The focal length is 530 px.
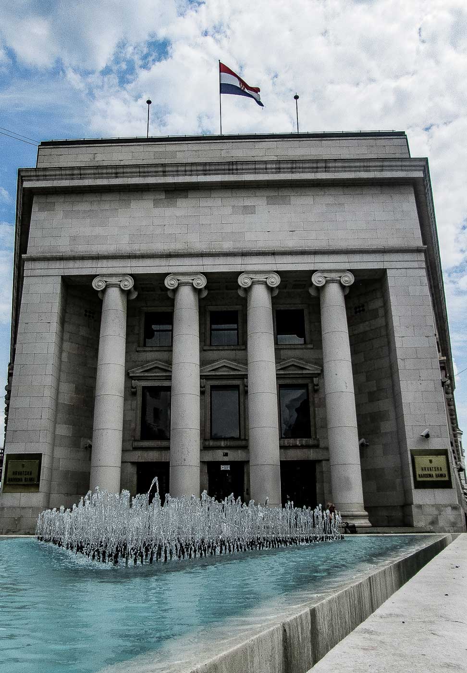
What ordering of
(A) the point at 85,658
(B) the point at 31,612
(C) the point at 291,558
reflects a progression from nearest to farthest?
1. (A) the point at 85,658
2. (B) the point at 31,612
3. (C) the point at 291,558

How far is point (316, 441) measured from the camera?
26547mm

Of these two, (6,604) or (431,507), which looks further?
(431,507)

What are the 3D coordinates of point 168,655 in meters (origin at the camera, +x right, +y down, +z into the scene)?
(-0.41, 2.02, 3.37)

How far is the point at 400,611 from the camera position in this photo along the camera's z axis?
15.3 feet

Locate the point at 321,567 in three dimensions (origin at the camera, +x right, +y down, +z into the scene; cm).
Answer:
(149, 392, 902)

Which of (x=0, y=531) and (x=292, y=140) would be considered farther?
(x=292, y=140)

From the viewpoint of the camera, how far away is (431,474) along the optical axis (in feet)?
74.8

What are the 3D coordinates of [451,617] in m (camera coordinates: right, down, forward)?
(1.78, 2.30, 4.35)

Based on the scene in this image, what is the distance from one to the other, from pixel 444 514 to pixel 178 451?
11.5 meters

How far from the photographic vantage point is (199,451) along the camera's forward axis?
78.8 ft

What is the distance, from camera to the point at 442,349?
48.8 m

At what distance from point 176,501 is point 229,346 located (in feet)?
31.2

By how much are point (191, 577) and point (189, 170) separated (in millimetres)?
22623

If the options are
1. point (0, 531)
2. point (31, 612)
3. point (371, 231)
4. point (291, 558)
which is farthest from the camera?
point (371, 231)

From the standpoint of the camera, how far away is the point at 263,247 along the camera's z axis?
85.9ft

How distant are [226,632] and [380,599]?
8.31 feet

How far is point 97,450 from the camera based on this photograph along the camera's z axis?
23469 mm

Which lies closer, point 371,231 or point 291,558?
point 291,558

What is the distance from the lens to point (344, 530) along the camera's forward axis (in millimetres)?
20984

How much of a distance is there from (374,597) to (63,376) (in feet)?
75.2

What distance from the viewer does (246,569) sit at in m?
9.16

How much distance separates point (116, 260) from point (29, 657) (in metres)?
23.7
